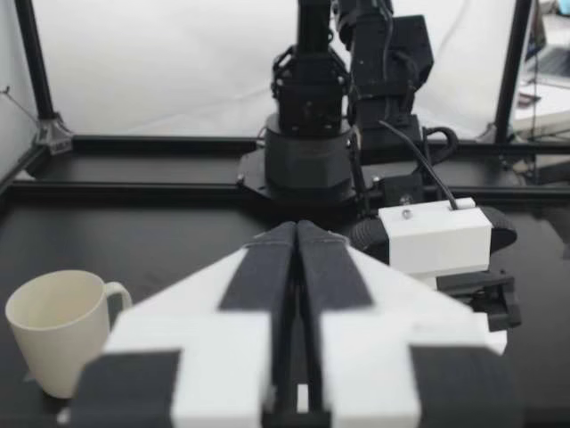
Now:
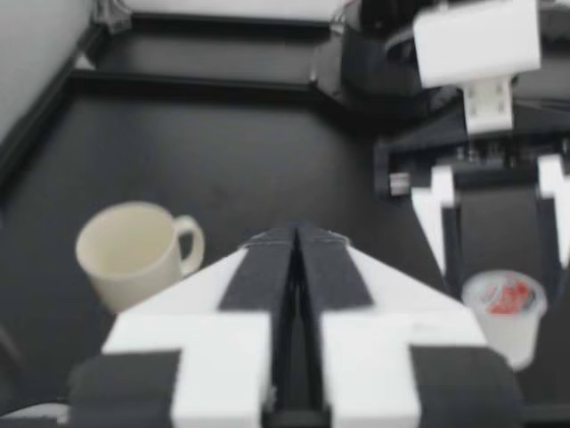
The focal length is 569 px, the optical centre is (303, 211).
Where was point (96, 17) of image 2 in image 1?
[38, 139]
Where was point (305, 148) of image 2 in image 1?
[234, 235]
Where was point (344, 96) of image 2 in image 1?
[268, 191]
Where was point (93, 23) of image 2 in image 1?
[36, 144]
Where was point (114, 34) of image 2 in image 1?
[55, 154]
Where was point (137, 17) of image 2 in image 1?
[78, 139]
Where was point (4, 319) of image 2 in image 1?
out of view
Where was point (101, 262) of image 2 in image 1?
[30, 325]
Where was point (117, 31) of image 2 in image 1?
[57, 152]
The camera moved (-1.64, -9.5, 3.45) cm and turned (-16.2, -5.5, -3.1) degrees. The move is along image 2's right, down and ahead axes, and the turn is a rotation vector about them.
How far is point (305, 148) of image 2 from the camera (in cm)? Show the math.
In image 1: (234, 235)
Lens distortion: small
With the camera's turn undone = (234, 235) rotated by (16.2, 5.5, 3.1) degrees = (291, 69)
Disparity in y = 69 - 148 = -79 px
Pixels from centre = 69 - 211 = -142 px
Depth = (focal length × move down - pixels from centre × move ahead) / disparity = (569 × (-9.5) - (-142) × 3.45) / (-79) = (-5405.5 - (-489.9)) / (-79) = -4915.6 / (-79) = 62.2 cm
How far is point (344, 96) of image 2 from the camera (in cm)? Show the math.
In image 1: (268, 191)
Lens distortion: small
With the camera's turn undone = (268, 191) rotated by (16.2, 5.5, 3.1) degrees = (328, 23)
Disparity in y = 23 - 96 = -73 px
Pixels from centre = 23 - 211 = -188 px
Depth = (focal length × move down - pixels from centre × move ahead) / disparity = (569 × (-9.5) - (-188) × 3.45) / (-73) = (-5405.5 - (-648.6)) / (-73) = -4756.9 / (-73) = 65.2 cm
